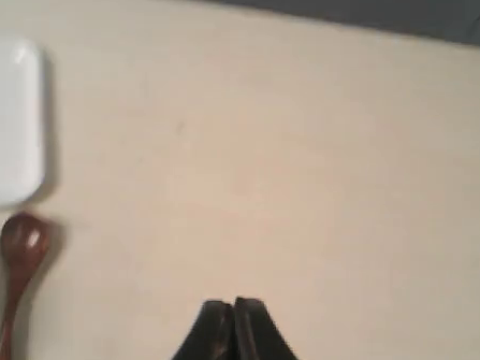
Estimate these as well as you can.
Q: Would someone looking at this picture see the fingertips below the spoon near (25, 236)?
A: Yes.
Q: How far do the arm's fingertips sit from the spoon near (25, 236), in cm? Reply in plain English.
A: Looks like 36cm.
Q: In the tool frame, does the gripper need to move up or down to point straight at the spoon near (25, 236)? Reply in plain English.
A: Go down.
